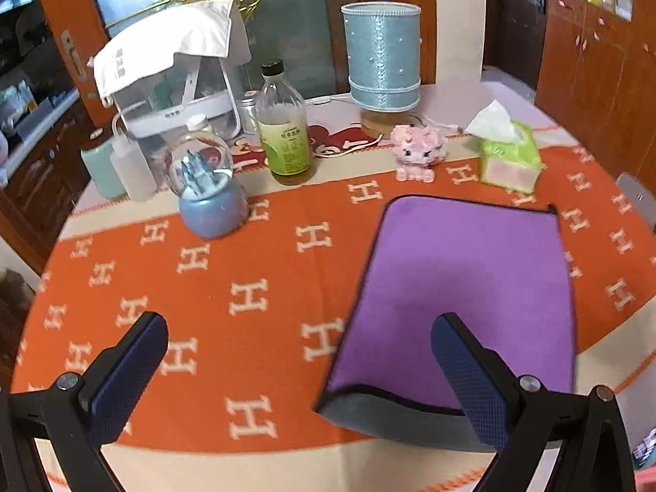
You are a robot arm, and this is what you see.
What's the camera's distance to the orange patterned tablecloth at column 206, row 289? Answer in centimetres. about 39.6 centimetres
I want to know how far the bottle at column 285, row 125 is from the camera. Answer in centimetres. about 42.4 centimetres
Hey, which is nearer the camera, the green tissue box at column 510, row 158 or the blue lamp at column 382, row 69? the green tissue box
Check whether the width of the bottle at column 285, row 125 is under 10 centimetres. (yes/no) yes
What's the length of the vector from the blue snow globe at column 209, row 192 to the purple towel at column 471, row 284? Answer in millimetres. about 357 millimetres
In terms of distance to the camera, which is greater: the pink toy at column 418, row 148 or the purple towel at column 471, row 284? the pink toy
